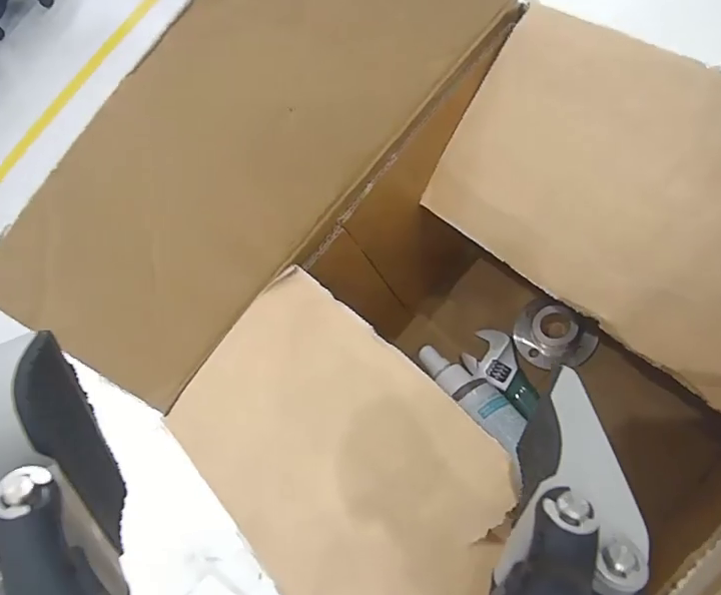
Is the camera closer to point 352,559 than to point 69,282? Return a boolean.
Answer:
True
Does point 52,485 sit beyond the 99 mm mark from the camera? Return a boolean.
Answer:
False
In three-dimensional space, how far apart are point 69,282 and point 14,302?
Answer:
30 mm.
